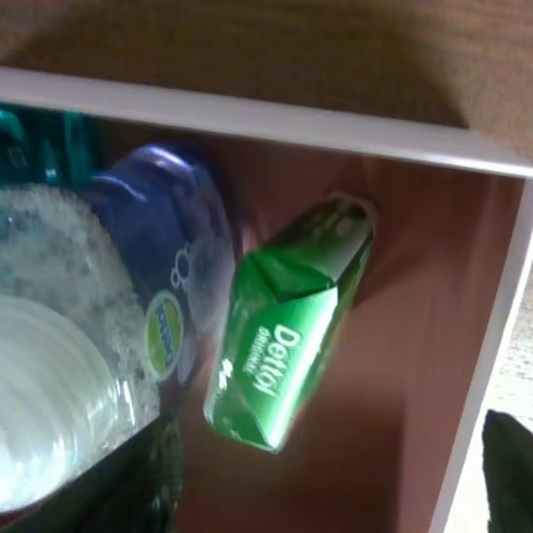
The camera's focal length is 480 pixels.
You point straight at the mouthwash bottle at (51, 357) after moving 5.3 centimeters left and 1.6 centimeters up.
